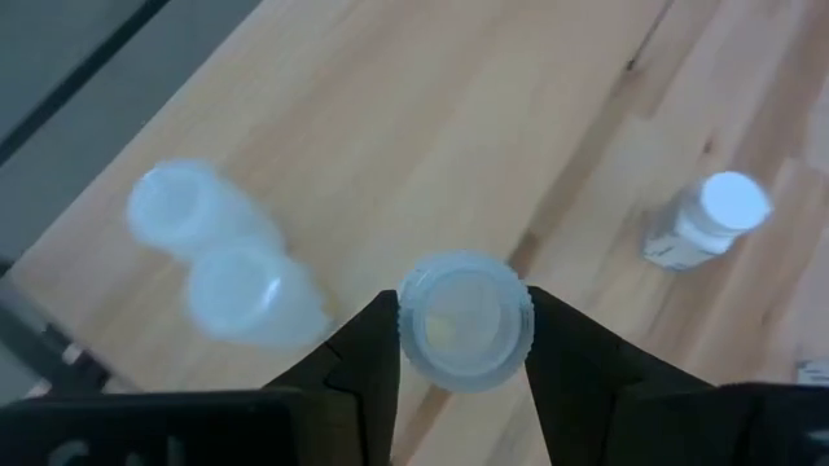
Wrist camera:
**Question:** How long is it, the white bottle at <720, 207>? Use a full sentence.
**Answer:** The estimated length of the white bottle at <720, 207> is 86 millimetres.

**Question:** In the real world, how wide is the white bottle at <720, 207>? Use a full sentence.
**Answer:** In reality, the white bottle at <720, 207> is 47 millimetres wide.

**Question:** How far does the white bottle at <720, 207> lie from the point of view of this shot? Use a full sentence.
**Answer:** Along the camera's viewing axis, the white bottle at <720, 207> is 254 millimetres out.

